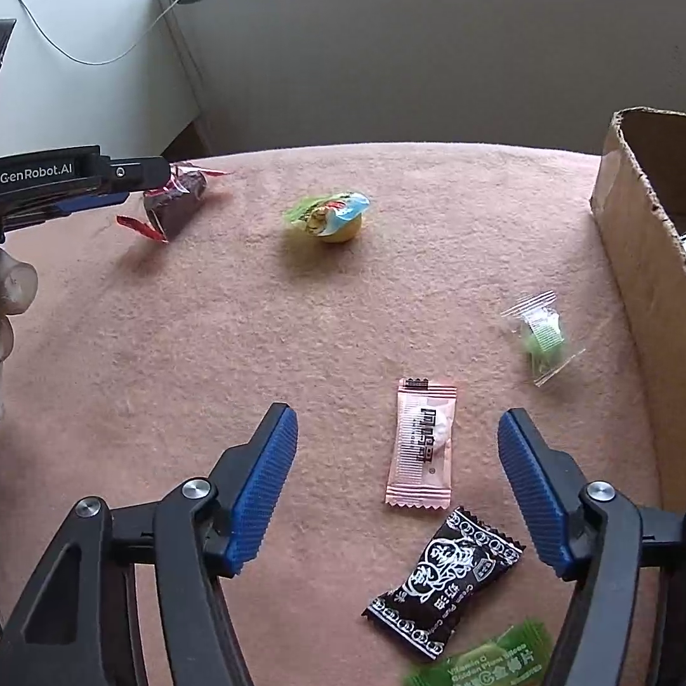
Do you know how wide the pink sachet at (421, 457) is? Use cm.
Roughly 2.0 cm.

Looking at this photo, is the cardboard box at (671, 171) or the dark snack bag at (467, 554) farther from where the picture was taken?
Farther: the cardboard box

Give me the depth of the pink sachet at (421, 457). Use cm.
It's roughly 13.1 cm from the lens.

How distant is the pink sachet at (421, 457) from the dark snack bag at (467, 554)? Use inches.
Around 1.5 in.

